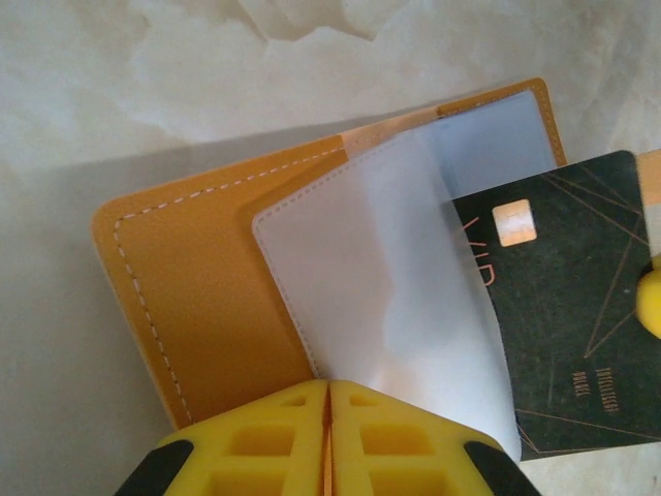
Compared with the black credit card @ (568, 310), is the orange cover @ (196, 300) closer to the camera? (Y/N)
Y

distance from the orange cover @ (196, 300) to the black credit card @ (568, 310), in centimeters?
9.2 cm

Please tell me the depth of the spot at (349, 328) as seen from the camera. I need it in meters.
0.096 m

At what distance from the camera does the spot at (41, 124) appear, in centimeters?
7.2 cm

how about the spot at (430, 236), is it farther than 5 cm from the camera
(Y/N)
Y

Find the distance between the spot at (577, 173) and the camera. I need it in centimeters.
9.6 cm

